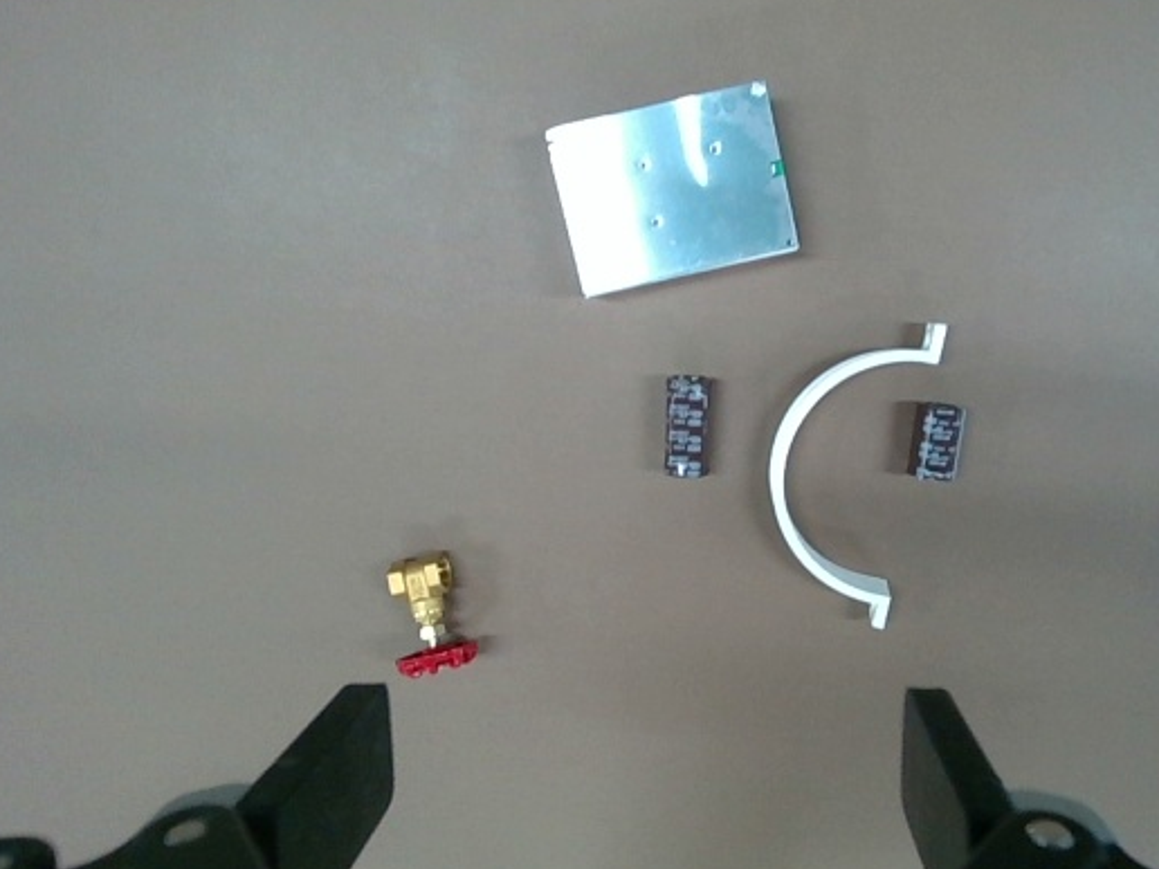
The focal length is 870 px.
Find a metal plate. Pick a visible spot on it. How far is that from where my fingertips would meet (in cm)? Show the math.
Where the fingertips would meet: pixel (646, 736), depth ~ 16.4 cm
Metal plate: pixel (672, 185), depth ~ 50.4 cm
Forward = object depth - fingertip depth = 50.4 - 16.4 = 34.0 cm
Right of the fingertips ~ -0.6 cm
Down from the fingertips ~ -19.1 cm
Distance = sqrt(forward**2 + right**2 + down**2) = sqrt(34.0**2 + (-0.6)**2 + (-19.1)**2) = 39.0 cm
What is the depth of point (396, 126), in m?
0.535
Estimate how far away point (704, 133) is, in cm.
49.9
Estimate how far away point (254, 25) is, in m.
0.524
